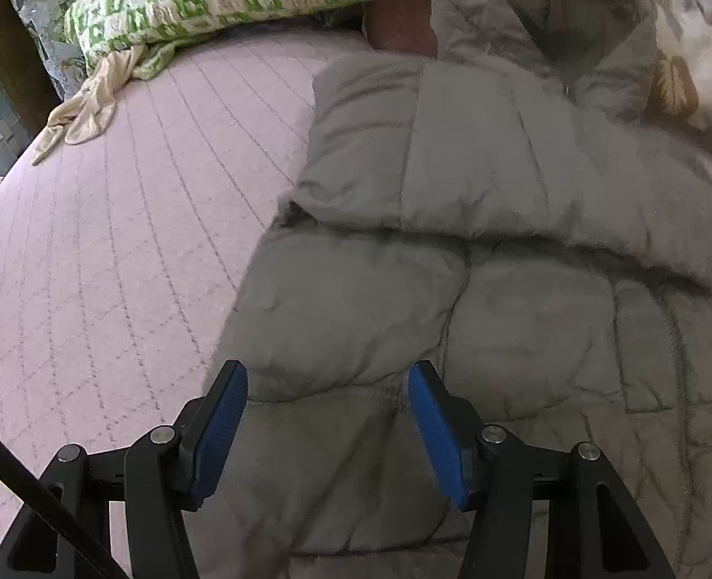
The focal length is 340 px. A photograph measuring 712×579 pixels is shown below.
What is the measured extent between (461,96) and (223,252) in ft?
0.605

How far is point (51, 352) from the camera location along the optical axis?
15.7 centimetres

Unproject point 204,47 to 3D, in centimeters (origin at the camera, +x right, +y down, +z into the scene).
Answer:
(-21.5, -35.4, 36.8)

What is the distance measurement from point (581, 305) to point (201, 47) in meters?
0.541

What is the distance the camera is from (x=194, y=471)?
64 millimetres

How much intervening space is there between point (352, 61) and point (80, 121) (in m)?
0.377

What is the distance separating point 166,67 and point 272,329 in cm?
45.3

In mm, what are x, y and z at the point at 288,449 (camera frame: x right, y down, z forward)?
(-24, 61, 117)

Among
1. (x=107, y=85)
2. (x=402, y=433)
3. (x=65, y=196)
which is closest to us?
(x=402, y=433)

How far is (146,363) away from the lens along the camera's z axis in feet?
0.521

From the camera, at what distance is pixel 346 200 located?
0.156 m

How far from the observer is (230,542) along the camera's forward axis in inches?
3.77

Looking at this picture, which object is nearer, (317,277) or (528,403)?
(528,403)

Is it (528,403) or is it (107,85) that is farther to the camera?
(107,85)

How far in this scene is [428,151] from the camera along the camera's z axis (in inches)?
6.41

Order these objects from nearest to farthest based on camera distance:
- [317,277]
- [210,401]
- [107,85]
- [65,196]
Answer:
[210,401]
[317,277]
[65,196]
[107,85]

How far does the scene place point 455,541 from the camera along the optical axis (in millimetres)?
97

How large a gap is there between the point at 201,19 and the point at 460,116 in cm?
38.0

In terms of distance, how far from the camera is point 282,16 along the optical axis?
331 millimetres

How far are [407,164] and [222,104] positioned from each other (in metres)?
0.245

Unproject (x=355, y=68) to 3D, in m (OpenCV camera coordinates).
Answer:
(0.003, -0.162, 0.214)

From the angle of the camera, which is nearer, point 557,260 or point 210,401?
point 210,401

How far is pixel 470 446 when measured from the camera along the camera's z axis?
0.074 meters
